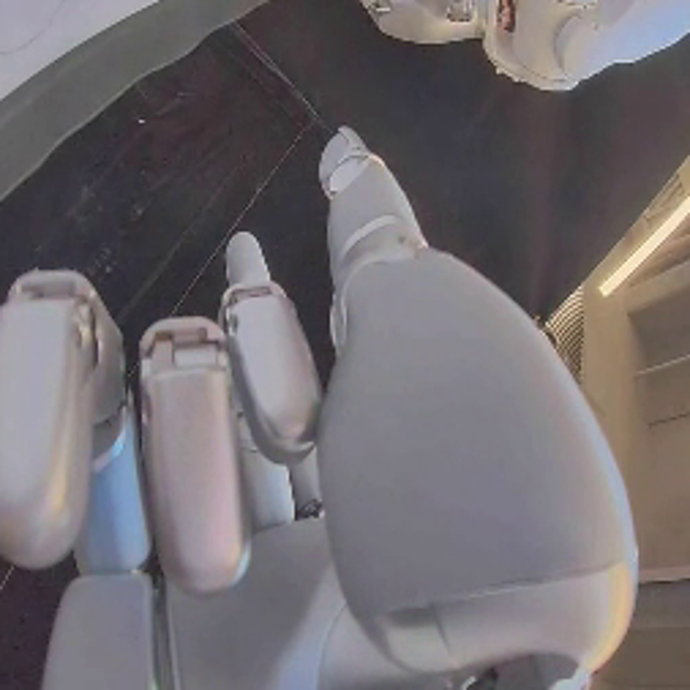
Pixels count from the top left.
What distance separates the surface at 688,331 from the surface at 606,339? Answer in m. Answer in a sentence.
It's about 0.862 m.
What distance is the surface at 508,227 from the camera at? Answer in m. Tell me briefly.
1.153 m, roughly.
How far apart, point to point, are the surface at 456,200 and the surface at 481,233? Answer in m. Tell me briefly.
0.145 m or so.
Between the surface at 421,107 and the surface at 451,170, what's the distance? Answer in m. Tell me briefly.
About 0.193 m, straight-line.
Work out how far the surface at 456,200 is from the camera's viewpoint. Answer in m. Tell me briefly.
1.117 m or so.
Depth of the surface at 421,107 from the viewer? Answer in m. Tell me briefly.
About 0.942 m from the camera.
